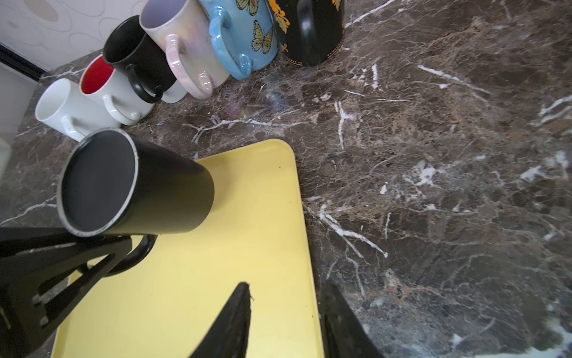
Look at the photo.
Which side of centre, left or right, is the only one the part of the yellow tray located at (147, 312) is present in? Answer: Left.
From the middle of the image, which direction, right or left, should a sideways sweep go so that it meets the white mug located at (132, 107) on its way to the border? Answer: Left.
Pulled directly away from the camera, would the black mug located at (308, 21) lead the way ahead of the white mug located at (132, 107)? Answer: No.
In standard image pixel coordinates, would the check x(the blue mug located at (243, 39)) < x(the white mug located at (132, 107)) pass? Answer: No.
